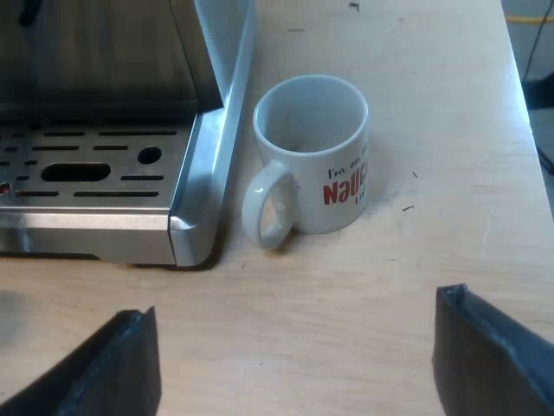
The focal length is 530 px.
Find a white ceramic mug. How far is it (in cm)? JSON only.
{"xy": [312, 117], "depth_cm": 42.7}
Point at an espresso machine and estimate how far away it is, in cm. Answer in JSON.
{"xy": [122, 91], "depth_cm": 45.2}
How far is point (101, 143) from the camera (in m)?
0.440
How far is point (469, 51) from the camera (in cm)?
54.4
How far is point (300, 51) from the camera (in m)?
0.575
